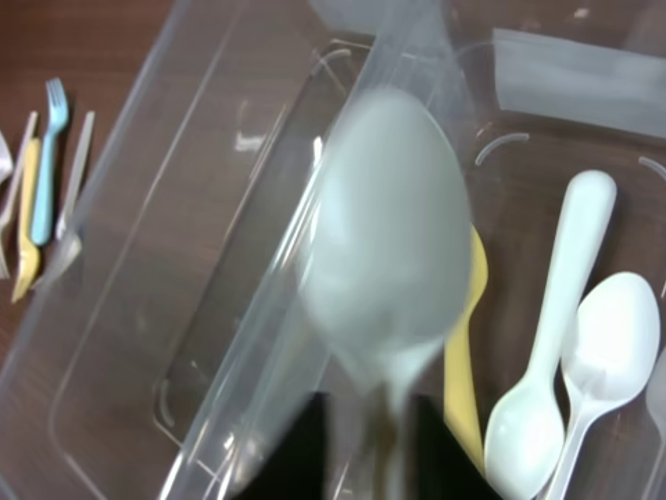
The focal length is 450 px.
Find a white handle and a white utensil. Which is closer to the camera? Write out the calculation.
White handle: at (588, 200), depth ≈ 21.4 cm
White utensil: at (611, 352), depth ≈ 19.3 cm
Depths: 19.3 < 21.4
Closer: white utensil
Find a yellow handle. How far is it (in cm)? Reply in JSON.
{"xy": [31, 160], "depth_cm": 41.6}
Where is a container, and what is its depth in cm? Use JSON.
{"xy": [169, 363], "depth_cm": 31.2}
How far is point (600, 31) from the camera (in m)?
0.24
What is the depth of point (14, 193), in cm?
42.2
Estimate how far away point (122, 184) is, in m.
0.37
